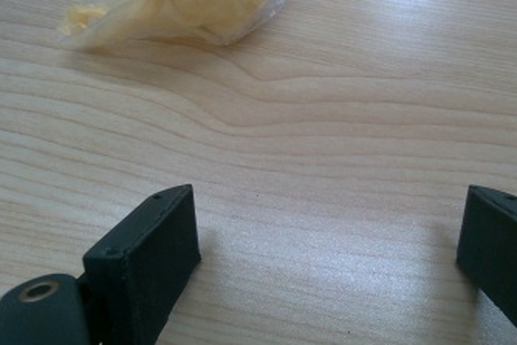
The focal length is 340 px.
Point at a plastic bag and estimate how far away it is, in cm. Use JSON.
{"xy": [217, 20], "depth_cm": 13.8}
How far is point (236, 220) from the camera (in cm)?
11.0
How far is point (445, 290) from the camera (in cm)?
10.0
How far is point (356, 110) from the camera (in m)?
0.131
